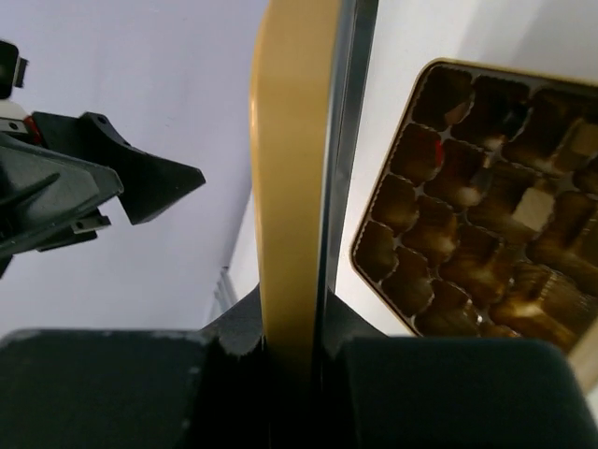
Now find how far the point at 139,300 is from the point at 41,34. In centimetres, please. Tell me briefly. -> About 51.5cm apart.
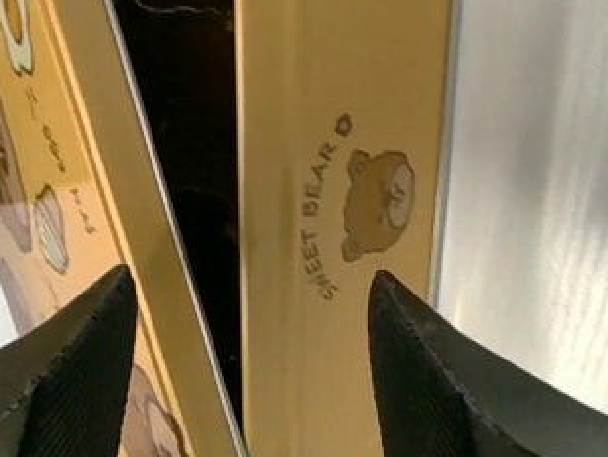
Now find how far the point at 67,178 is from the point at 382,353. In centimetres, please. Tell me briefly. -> About 8.2cm apart.
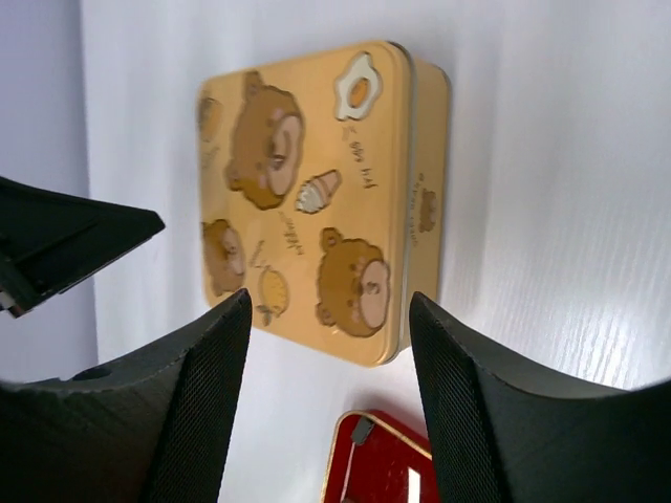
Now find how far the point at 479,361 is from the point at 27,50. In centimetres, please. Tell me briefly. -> About 69.6cm apart.
